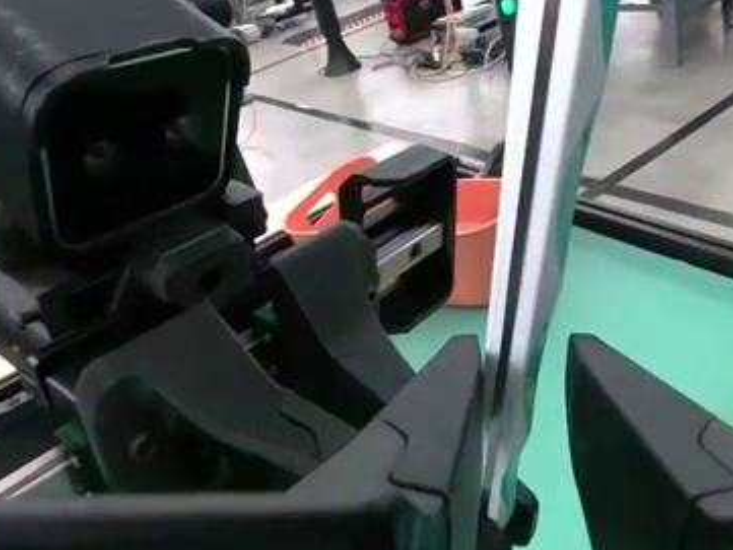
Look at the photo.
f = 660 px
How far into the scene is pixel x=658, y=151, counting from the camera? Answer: It's 2604 millimetres away.
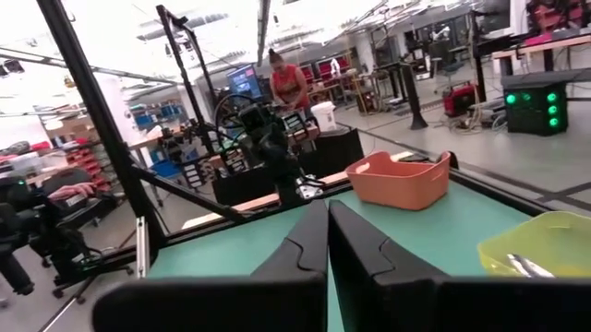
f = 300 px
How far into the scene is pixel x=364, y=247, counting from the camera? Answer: It's 69 millimetres away.
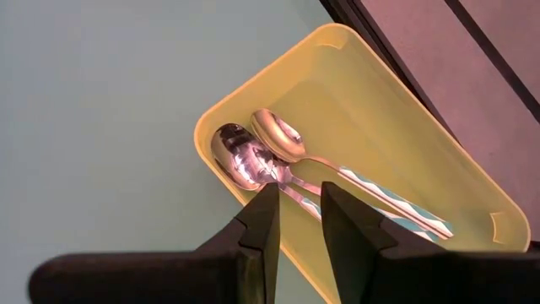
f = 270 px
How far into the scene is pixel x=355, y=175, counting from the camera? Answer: It's 221 millimetres away.
